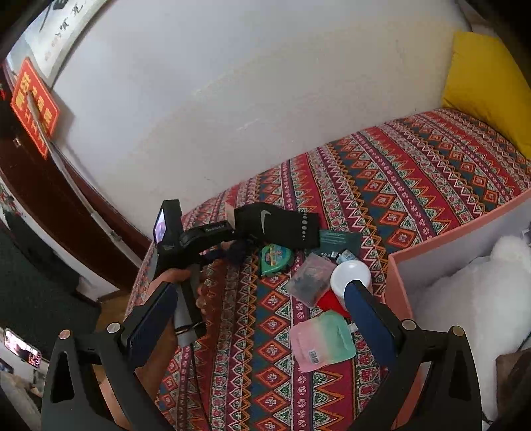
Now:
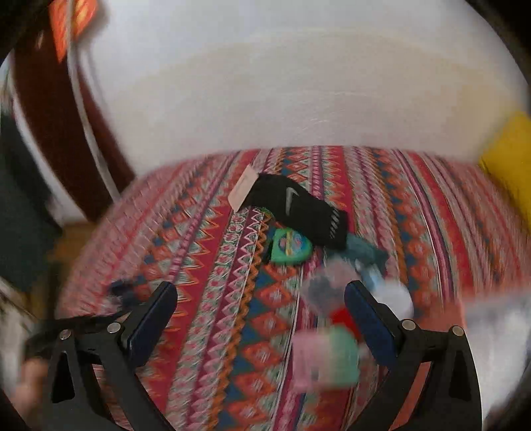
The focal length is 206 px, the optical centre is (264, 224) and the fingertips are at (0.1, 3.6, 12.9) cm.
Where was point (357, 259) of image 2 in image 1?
[332, 250]
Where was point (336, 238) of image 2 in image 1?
[307, 239]
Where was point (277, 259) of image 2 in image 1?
[266, 272]
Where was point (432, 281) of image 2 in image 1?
[413, 244]
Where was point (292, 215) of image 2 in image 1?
[268, 233]
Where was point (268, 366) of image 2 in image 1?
[278, 359]
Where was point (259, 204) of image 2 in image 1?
[246, 233]
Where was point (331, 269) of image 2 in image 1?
[310, 266]
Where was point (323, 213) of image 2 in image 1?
[293, 222]
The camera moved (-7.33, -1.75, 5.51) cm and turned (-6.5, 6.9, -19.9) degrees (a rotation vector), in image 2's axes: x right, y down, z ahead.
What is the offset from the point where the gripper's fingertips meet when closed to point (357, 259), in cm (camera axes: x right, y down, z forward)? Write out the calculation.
In image 1: (332, 250)
Lens distortion: too large to triangulate
Estimated depth ≈ 25.5 cm
Right of the camera ≈ 12.5 cm
Down from the camera ≈ 4.8 cm
Offset = (right, down, depth) − fingertips = (12.5, 4.8, 25.5) − (0.1, 3.6, 12.9) = (12.4, 1.2, 12.6) cm
Between the fingers? no
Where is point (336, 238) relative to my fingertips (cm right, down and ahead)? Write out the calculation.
In image 1: (307, 239)
Lens distortion: small
Corrected for the turn = (307, 239) rotated by (6.5, -6.9, 19.9) degrees = (278, 225)
Disparity in x = 278 − 336 = -58 px
Pixels from centre = 278 − 264 = 14 px
Depth = (focal length × move right − pixels from centre × move ahead) ÷ disparity = (206 × (-7.33) − 14 × 5.51) ÷ (-58) = (-1509.98 − 77.14) ÷ (-58) = -1587.12 ÷ (-58) = 27.4 cm
Right of the camera ≈ 9.9 cm
Down from the camera ≈ 2.0 cm
Offset = (right, down, depth) − fingertips = (9.9, 2.0, 27.4) − (0.1, 3.6, 12.9) = (9.8, -1.6, 14.5) cm
Between the fingers? no
